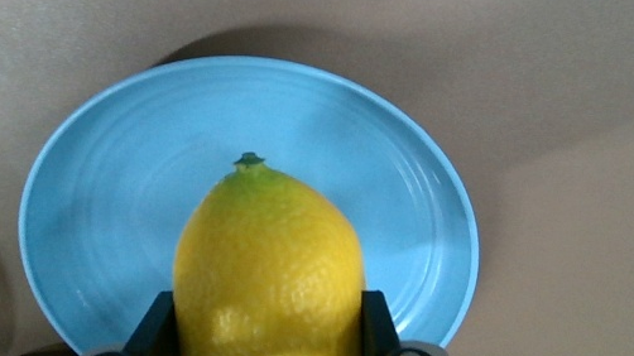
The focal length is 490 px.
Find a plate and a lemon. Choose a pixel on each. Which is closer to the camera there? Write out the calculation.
Plate: at (116, 183), depth: about 21.8 cm
Lemon: at (268, 259), depth: about 13.6 cm
Comparison: 13.6 < 21.8
Answer: lemon
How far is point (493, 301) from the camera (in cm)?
25.5
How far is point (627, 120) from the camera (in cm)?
20.9
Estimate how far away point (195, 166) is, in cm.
21.6
